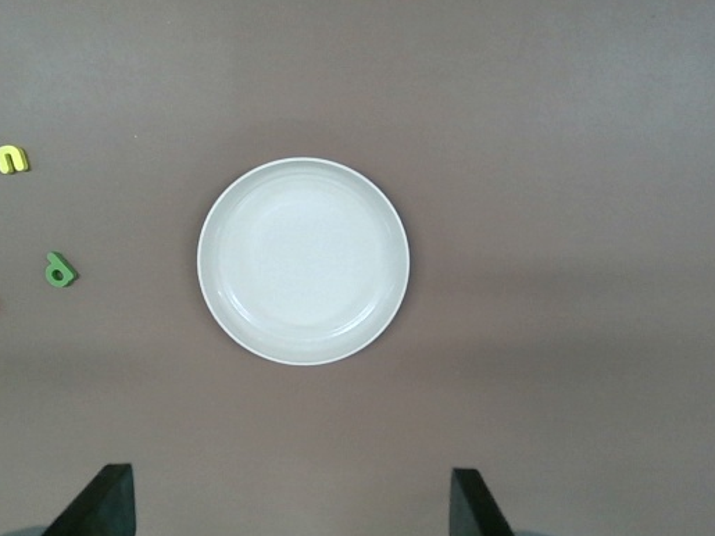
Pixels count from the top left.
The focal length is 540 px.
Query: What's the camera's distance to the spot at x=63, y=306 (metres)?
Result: ~0.522 metres
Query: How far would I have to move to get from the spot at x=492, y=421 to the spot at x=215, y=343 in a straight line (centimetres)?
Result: ~30.1 centimetres
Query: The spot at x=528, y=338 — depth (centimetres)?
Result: ~55.3 centimetres
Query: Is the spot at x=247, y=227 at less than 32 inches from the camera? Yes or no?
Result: Yes
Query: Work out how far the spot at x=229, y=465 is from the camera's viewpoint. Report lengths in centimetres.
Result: ~56.8 centimetres
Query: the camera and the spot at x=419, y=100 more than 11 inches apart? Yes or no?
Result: Yes
